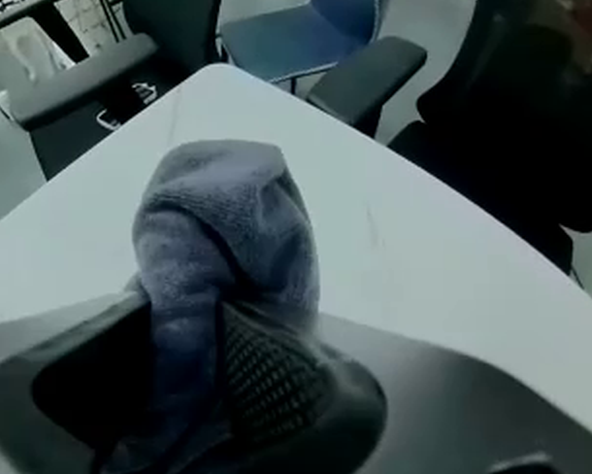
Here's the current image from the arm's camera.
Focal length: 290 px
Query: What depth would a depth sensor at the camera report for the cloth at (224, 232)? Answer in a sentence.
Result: The cloth at (224, 232) has a depth from the camera of 9.2 cm.
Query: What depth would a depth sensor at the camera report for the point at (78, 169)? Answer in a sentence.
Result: The point at (78, 169) has a depth from the camera of 21.2 cm.
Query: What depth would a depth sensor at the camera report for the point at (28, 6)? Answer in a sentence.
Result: The point at (28, 6) has a depth from the camera of 38.3 cm.
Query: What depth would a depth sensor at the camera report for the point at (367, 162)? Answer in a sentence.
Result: The point at (367, 162) has a depth from the camera of 24.3 cm.
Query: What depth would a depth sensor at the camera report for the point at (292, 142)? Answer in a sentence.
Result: The point at (292, 142) has a depth from the camera of 24.4 cm.
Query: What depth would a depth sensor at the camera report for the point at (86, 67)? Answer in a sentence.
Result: The point at (86, 67) has a depth from the camera of 28.3 cm.
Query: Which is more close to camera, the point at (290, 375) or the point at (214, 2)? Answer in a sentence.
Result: In this photo, of the point at (290, 375) and the point at (214, 2), the one closer to the camera is the point at (290, 375).
